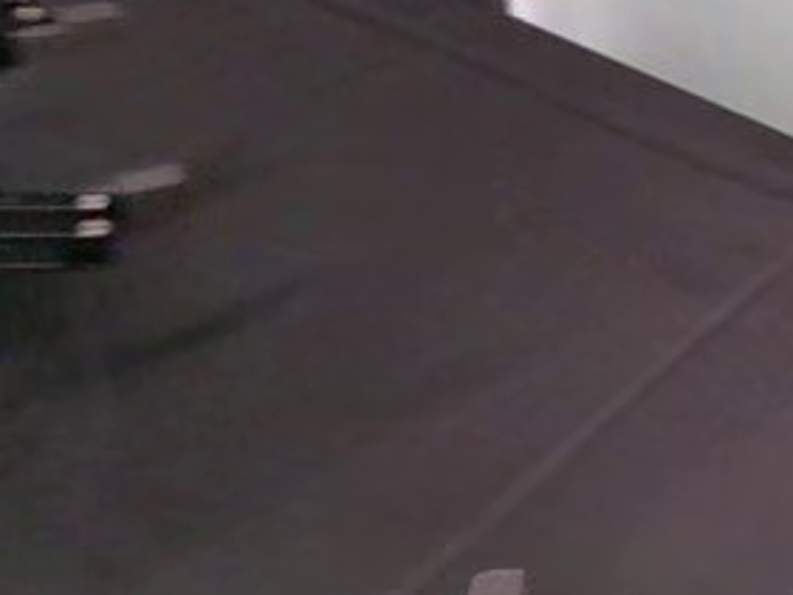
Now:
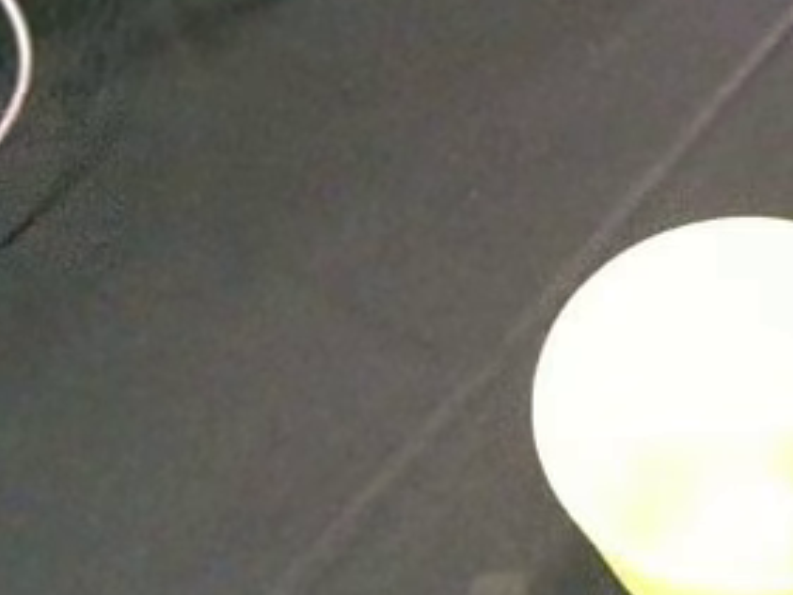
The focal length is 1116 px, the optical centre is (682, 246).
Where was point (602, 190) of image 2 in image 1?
[414, 551]
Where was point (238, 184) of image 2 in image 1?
[115, 509]
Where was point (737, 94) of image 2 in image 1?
[546, 478]
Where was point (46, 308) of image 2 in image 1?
out of view
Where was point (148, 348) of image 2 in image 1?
out of view
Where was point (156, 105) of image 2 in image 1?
[67, 429]
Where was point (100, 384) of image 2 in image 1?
out of view
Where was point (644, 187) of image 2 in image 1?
[449, 553]
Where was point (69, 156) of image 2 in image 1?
out of view
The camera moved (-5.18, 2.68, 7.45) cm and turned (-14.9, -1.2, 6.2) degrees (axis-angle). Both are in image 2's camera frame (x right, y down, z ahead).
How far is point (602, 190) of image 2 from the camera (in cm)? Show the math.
Match in image 1: (414, 551)
Lens distortion: small
Without the rotation = (414, 551) rotated by (14.9, 1.2, -6.2) degrees = (466, 278)
Parallax in x = 466 − 602 = -136 px
Pixels from centre = 466 − 682 = -216 px
Depth = (focal length × move right − pixels from centre × move ahead) ÷ parallax = (1116 × (-5.18) − (-216) × 7.45) ÷ (-136) = (-5780.88 − (-1609.2)) ÷ (-136) = -4171.68 ÷ (-136) = 30.7 cm
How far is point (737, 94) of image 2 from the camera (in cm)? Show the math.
Match in image 1: (546, 478)
Lens distortion: small
Without the rotation = (546, 478) rotated by (14.9, 1.2, -6.2) degrees = (582, 197)
Parallax in x = 582 − 737 = -155 px
Pixels from centre = 582 − 682 = -100 px
Depth = (focal length × move right − pixels from centre × move ahead) ÷ parallax = (1116 × (-5.18) − (-100) × 7.45) ÷ (-155) = (-5780.88 − (-745)) ÷ (-155) = -5035.88 ÷ (-155) = 32.5 cm
